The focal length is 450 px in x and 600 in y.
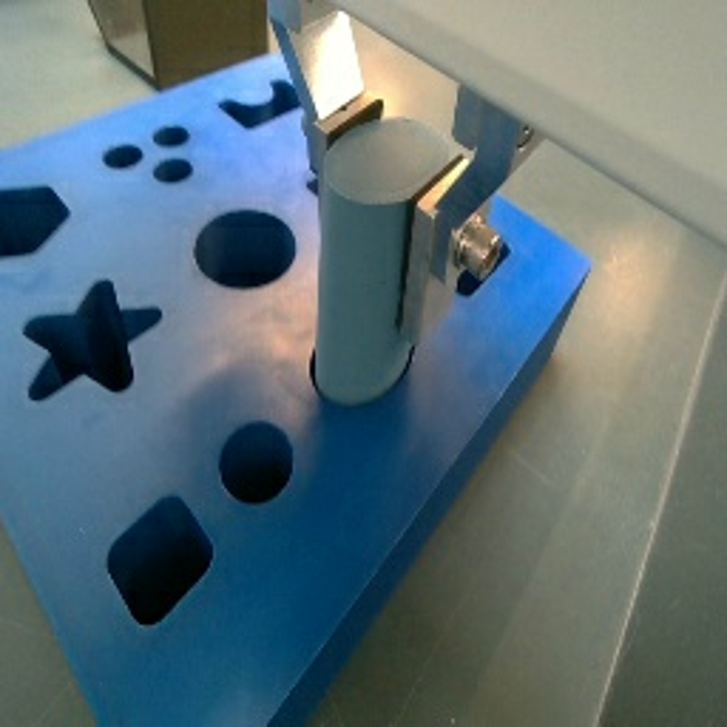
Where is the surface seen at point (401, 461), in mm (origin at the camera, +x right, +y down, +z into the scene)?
(15, 23, 145)

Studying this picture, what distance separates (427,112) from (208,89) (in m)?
0.209

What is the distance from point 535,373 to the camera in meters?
0.222

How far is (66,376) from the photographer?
0.172 metres

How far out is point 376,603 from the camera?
14.9cm

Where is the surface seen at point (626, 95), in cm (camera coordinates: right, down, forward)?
(3.9, -2.9, 6.3)

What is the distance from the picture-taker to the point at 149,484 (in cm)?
13.1

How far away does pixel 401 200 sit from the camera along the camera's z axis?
11.4 cm

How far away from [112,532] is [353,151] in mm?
104

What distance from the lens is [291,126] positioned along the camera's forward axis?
253 mm

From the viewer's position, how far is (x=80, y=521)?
0.403ft

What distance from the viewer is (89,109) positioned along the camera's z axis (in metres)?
0.337

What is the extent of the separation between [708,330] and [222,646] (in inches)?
12.49

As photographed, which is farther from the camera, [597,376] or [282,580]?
[597,376]

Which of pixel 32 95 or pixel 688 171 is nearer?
pixel 688 171

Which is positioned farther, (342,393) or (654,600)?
(654,600)

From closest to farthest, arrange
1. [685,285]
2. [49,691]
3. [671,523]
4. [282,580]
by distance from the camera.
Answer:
[282,580] < [49,691] < [671,523] < [685,285]

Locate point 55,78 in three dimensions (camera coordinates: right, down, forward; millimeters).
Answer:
(-242, -175, 355)

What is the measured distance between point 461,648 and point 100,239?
190 millimetres

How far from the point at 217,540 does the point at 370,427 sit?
0.056 m

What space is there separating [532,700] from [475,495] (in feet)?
0.207

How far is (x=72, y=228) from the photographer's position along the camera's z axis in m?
0.186

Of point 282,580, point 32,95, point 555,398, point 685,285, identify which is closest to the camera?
point 282,580
